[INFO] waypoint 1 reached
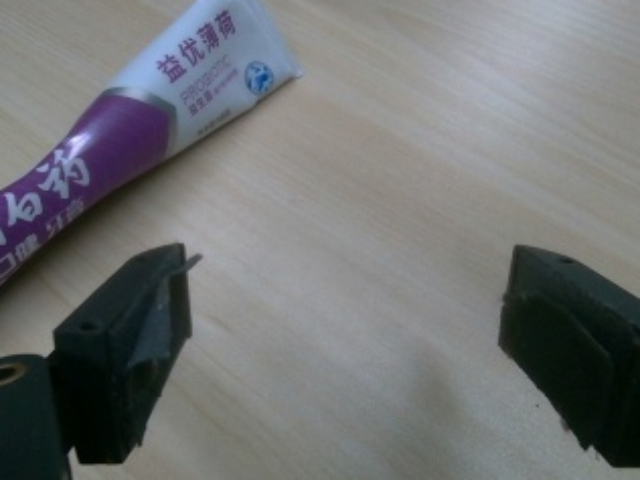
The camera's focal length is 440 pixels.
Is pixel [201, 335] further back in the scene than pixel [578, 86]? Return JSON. {"value": false}
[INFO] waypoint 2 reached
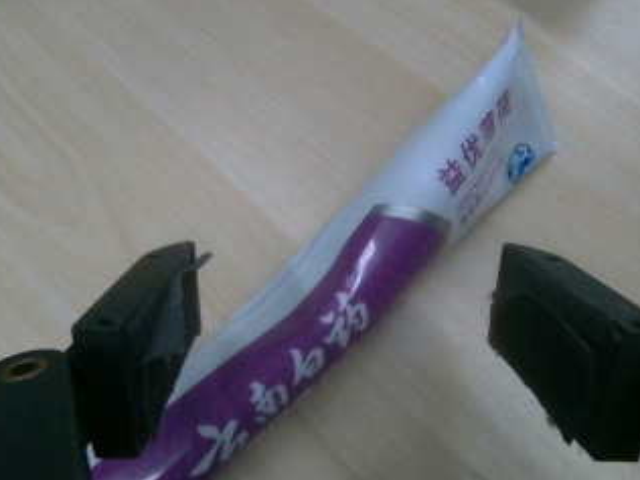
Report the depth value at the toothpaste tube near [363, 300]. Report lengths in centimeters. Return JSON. {"value_cm": 10.8}
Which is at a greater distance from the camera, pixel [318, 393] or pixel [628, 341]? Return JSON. {"value": "pixel [318, 393]"}
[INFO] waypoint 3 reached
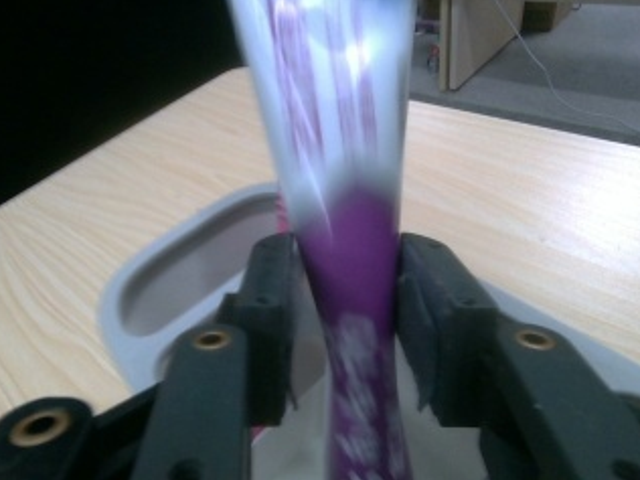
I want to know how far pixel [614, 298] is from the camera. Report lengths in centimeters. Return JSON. {"value_cm": 22.9}
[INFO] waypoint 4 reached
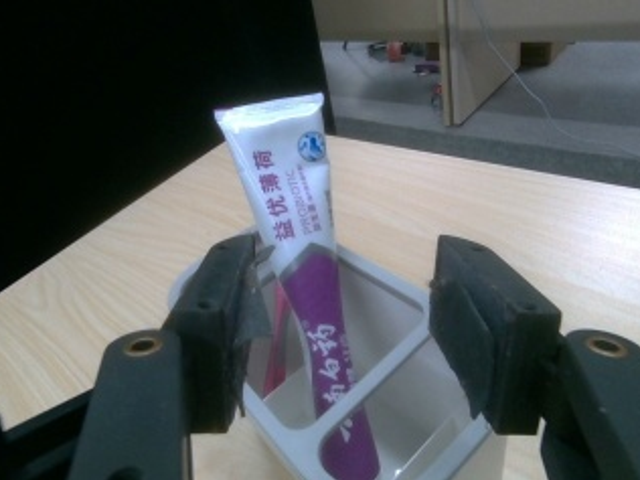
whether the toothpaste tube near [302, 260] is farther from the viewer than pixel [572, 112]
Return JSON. {"value": false}
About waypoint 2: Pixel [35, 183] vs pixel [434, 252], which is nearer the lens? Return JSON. {"value": "pixel [434, 252]"}
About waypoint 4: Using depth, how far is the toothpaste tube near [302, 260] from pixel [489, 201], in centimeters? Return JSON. {"value_cm": 25.5}
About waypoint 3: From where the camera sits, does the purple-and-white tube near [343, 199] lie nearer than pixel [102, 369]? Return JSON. {"value": true}
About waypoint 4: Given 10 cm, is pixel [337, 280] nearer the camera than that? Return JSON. {"value": false}
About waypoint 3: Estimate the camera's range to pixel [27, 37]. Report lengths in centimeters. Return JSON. {"value_cm": 48.3}
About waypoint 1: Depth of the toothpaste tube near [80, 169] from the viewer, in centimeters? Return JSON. {"value_cm": 12.0}
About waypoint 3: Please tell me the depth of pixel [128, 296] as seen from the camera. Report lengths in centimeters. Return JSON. {"value_cm": 13.2}
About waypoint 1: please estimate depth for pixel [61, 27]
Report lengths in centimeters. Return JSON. {"value_cm": 19.2}
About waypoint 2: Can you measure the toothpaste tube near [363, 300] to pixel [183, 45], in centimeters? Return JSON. {"value_cm": 13.9}
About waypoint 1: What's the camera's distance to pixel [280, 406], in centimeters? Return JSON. {"value_cm": 12.3}
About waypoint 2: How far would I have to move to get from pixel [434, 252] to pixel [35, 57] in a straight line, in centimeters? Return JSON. {"value_cm": 18.6}
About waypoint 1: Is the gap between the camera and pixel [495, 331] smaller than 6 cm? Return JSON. {"value": false}
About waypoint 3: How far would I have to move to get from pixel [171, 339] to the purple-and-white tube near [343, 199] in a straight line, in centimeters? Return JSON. {"value_cm": 6.1}
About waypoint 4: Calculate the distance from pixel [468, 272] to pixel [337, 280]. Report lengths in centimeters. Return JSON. {"value_cm": 10.9}
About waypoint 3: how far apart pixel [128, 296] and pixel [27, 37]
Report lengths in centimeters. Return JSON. {"value_cm": 50.9}
